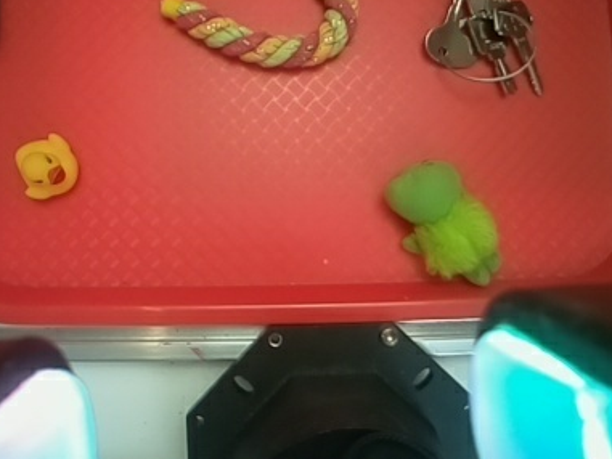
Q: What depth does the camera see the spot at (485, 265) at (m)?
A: 0.29 m
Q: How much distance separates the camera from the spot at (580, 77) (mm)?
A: 300 mm
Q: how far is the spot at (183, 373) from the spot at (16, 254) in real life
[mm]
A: 114 mm
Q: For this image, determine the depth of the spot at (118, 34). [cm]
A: 29 cm
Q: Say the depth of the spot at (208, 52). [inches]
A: 11 in
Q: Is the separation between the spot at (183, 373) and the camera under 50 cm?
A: Yes
